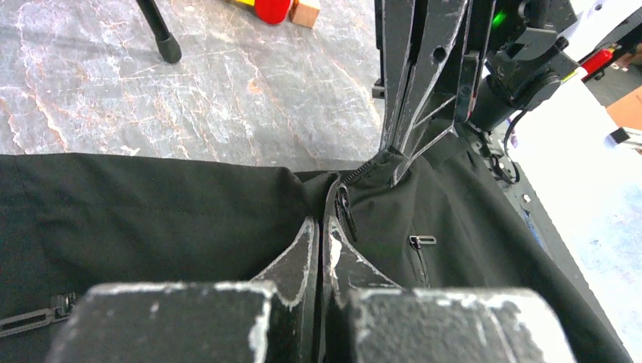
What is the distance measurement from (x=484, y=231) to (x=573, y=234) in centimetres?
20.1

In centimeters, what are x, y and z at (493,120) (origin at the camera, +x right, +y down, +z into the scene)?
(22.5, -8.3, 43.7)

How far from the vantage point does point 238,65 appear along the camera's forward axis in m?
0.35

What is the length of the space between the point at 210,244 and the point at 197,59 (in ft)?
0.65

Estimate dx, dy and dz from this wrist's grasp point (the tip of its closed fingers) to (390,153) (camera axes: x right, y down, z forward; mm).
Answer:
(41, -37, 52)

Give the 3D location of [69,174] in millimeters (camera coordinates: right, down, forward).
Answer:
(-170, -5, 215)

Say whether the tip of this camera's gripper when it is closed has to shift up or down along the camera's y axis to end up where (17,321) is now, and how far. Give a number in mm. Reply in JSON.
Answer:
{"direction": "down", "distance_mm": 54}

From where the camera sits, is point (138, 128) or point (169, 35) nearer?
point (138, 128)

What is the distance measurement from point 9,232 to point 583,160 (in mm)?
751

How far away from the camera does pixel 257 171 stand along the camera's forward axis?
27.5 centimetres

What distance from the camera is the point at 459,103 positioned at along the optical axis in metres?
0.23

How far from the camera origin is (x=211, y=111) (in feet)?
0.99

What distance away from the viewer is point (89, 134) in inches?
9.62

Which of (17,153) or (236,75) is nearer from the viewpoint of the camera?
(17,153)

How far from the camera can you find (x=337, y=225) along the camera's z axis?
128mm

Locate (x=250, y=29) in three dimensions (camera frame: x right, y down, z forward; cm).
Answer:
(-9.0, -18.3, 38.8)

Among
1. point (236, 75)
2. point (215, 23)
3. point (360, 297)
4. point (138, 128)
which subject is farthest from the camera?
point (215, 23)

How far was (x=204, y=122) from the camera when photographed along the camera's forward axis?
0.959 ft

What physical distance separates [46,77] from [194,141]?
11.9cm

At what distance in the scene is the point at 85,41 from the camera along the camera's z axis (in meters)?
0.28

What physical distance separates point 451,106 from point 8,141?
1.001 ft

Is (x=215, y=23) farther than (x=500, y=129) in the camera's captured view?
No

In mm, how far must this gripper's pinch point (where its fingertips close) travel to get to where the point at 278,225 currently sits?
123

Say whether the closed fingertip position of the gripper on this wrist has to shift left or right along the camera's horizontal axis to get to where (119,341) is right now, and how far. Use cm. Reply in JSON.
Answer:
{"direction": "left", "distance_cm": 1.7}

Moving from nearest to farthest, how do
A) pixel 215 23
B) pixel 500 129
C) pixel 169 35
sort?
1. pixel 169 35
2. pixel 215 23
3. pixel 500 129

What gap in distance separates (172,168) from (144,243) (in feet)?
0.20

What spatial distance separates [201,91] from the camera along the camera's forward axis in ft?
1.02
